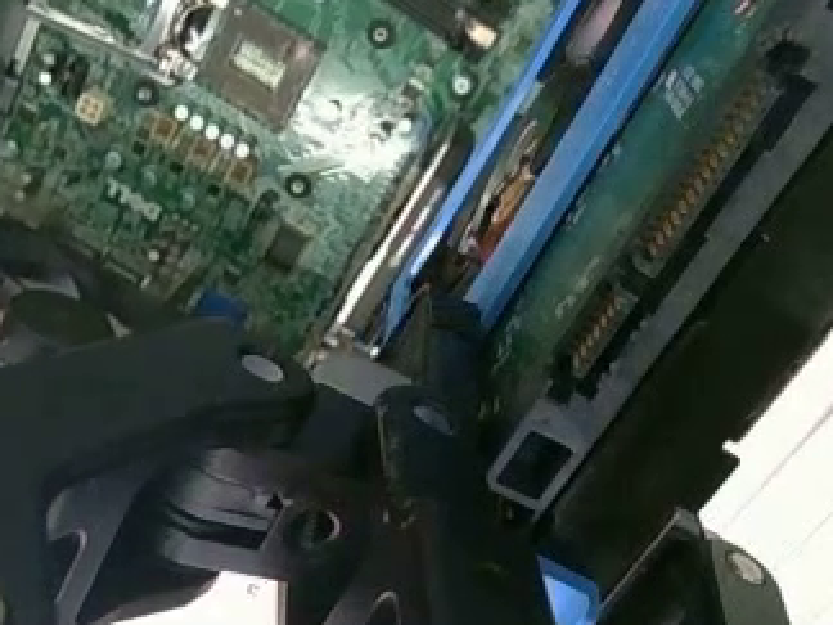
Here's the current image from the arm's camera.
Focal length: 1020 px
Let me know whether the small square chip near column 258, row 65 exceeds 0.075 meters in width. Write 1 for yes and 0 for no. 0
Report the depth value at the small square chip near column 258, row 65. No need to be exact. 17 inches
